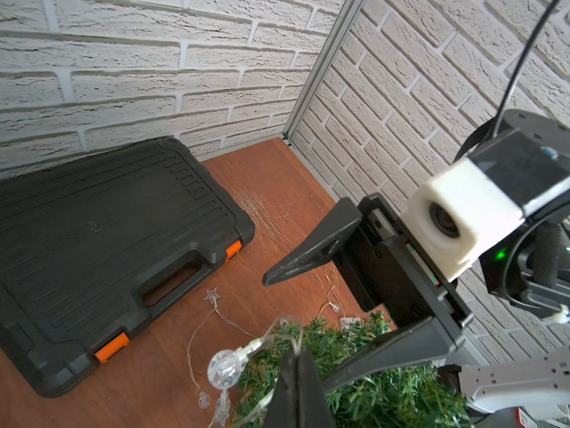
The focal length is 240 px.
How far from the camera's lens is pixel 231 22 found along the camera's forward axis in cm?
46.0

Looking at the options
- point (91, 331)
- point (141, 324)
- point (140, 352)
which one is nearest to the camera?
point (91, 331)

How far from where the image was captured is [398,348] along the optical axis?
134 millimetres

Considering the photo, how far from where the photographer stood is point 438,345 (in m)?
0.133

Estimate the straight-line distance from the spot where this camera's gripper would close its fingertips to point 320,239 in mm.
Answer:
95

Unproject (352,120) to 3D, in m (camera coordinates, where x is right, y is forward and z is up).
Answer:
(0.208, 0.726, 0.266)

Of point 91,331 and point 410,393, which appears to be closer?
point 410,393

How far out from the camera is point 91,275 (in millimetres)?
356

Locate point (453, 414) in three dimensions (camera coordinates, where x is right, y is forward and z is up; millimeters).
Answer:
(126, 167, -140)

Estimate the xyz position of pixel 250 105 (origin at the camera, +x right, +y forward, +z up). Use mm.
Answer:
(-91, 668, 276)

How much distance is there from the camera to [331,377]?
0.440 ft

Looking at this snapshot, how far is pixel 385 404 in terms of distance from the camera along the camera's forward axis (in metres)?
0.172

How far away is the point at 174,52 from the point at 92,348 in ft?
1.440

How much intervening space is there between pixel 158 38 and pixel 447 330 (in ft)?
1.689

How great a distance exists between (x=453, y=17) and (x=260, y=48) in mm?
415

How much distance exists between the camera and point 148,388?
0.372 meters

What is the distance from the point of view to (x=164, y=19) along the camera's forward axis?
0.388 m

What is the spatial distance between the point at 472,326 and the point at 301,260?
0.830 m

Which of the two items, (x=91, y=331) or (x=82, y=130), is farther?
(x=82, y=130)

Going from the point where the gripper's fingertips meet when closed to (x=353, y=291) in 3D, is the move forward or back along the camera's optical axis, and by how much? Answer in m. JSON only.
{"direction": "forward", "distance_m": 0.109}

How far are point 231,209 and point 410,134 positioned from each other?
50.4 cm

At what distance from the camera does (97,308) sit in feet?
1.105

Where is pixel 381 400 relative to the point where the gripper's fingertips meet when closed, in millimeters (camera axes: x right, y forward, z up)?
(67, 80, -79)

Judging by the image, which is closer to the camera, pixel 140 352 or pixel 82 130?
pixel 140 352

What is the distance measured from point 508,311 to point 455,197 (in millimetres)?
787

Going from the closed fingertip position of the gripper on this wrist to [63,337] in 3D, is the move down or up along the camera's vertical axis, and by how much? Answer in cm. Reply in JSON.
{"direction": "down", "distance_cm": 8.9}

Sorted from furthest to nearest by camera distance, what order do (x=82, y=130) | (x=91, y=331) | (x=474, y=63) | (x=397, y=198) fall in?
(x=397, y=198), (x=474, y=63), (x=82, y=130), (x=91, y=331)
